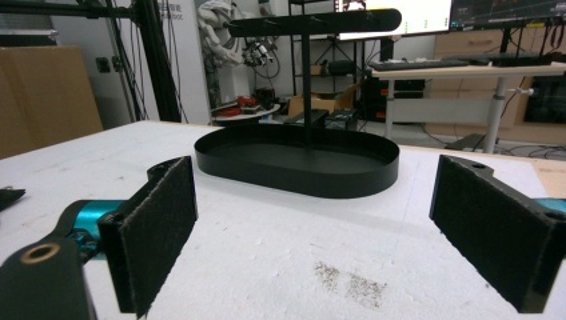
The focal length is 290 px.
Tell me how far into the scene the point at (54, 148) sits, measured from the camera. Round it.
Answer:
roughly 57 cm
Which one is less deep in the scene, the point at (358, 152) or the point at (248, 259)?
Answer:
the point at (248, 259)
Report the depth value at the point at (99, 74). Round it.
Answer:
roughly 205 cm
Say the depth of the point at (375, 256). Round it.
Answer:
roughly 23 cm
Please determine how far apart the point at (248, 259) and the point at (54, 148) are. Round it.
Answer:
roughly 55 cm
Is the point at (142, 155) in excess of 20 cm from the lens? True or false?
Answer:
true
